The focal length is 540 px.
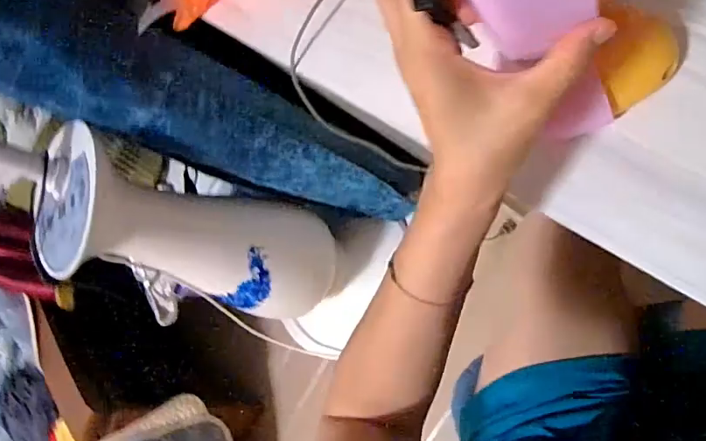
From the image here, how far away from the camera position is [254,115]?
33.40 inches

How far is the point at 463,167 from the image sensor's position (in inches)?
10.11

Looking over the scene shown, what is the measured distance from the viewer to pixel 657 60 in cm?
29.7

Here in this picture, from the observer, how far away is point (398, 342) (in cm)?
33.0

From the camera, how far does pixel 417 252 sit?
0.977 ft

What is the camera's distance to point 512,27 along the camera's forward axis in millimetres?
206

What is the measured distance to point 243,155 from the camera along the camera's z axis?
89.9cm
